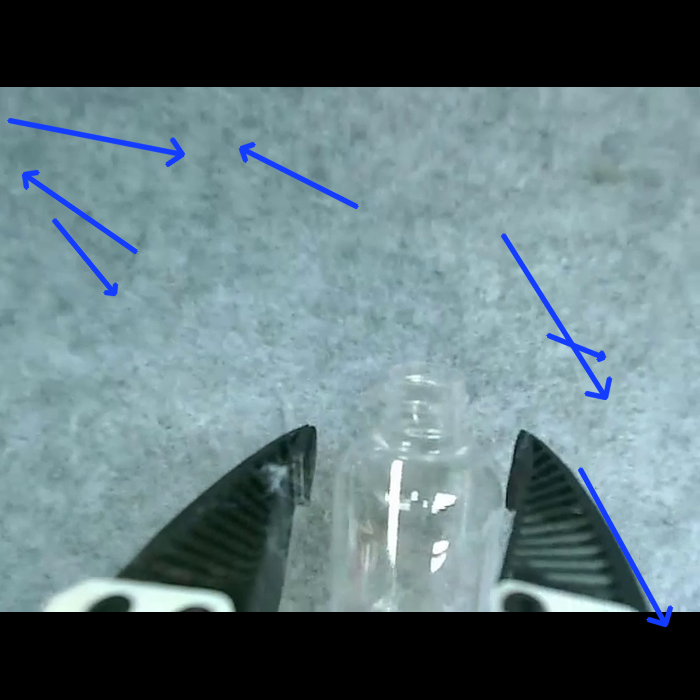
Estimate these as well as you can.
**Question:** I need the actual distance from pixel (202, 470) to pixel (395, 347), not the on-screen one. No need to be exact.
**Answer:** about 66 millimeters

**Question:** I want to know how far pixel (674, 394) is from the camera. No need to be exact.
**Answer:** about 135 millimeters

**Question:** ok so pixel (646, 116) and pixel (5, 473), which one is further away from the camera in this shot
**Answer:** pixel (5, 473)

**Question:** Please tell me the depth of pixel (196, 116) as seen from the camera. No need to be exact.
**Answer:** about 111 millimeters

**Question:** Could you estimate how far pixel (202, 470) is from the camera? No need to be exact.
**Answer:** about 142 millimeters

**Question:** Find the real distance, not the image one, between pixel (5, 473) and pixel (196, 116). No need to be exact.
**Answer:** about 113 millimeters

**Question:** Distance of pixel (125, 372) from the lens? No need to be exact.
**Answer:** about 131 millimeters

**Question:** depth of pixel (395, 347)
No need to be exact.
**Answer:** about 130 millimeters

